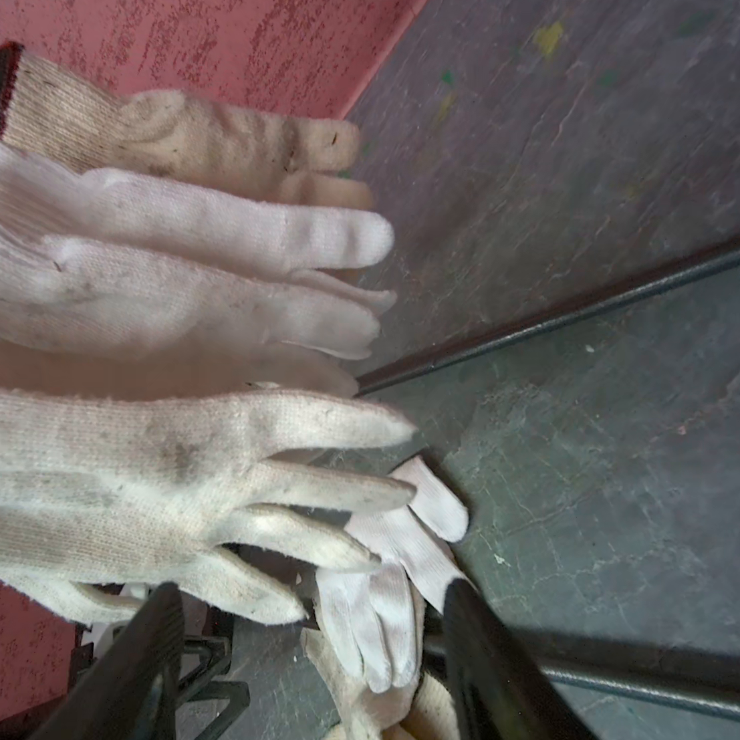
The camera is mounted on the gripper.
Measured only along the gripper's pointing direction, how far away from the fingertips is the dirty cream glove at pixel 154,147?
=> Something like 5.4 inches.
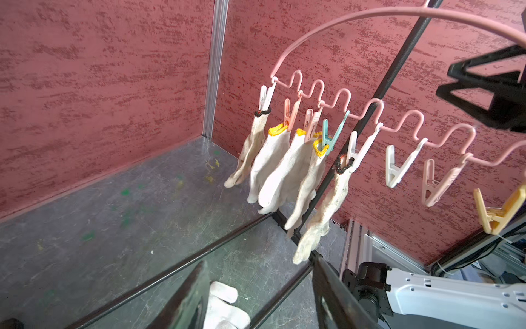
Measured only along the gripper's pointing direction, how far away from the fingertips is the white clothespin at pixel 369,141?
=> Something like 7.4 inches.
